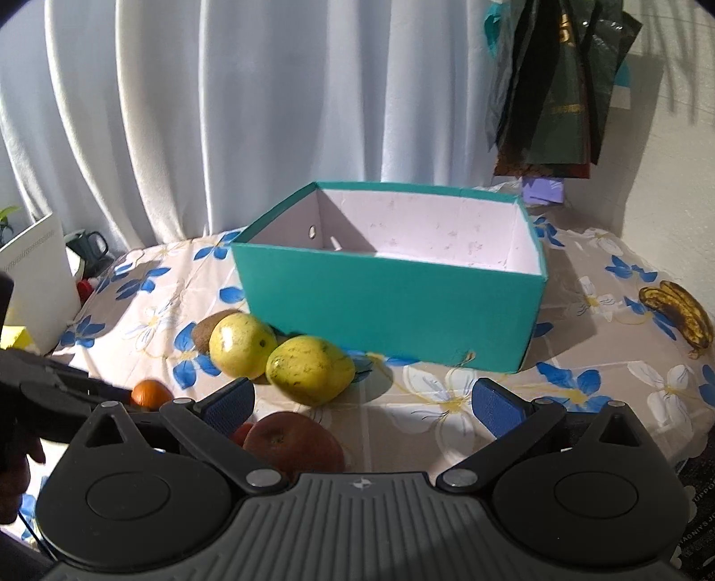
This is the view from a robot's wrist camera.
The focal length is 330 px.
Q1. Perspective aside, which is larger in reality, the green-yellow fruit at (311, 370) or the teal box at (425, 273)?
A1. the teal box

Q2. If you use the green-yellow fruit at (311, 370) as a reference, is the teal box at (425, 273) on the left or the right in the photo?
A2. right

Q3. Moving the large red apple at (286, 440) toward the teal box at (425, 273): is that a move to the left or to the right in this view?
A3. right

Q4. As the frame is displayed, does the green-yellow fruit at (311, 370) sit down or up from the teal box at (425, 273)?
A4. down

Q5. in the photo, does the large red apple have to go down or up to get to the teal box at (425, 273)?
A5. up

